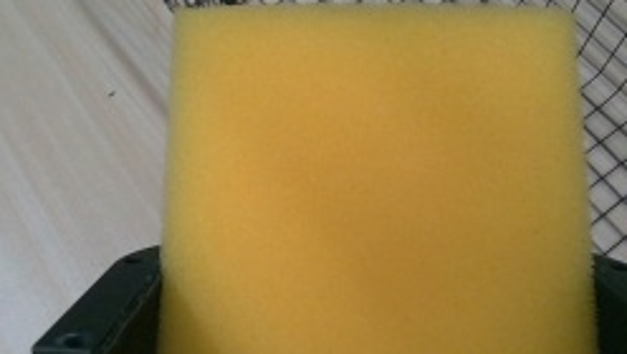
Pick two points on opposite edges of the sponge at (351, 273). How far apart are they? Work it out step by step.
Physical size ~ 6.2 cm
Opposite edges: (165, 273), (590, 273)
Apparent size = 590 - 165 = 425 px
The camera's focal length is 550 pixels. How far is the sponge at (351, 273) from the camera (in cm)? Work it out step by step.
Distance from the camera = focal length * physical size / apparent size = 550 * 6.2 / 425 = 8.0 cm
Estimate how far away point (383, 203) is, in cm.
8.0
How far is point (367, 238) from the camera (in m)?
0.08
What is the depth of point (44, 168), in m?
0.25
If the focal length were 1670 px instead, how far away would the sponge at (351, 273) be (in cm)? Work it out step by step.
Distance from the camera = focal length * physical size / apparent size = 1670 * 6.2 / 425 = 24.4 cm
